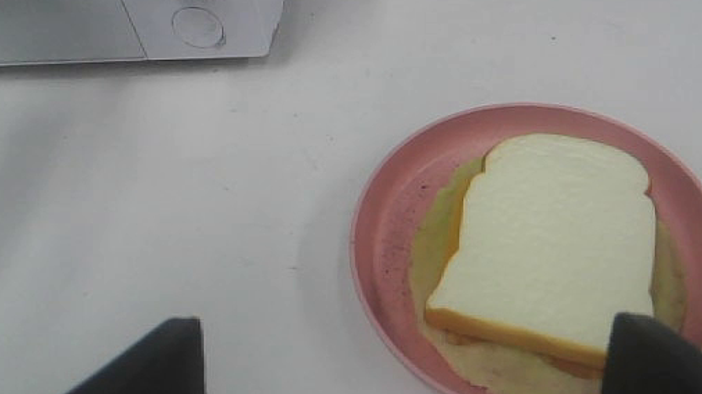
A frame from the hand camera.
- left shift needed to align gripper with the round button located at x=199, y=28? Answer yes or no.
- Yes
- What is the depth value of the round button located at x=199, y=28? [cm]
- Approximately 50.2cm
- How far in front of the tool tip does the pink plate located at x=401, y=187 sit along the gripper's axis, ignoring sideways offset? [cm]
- Approximately 30.5cm
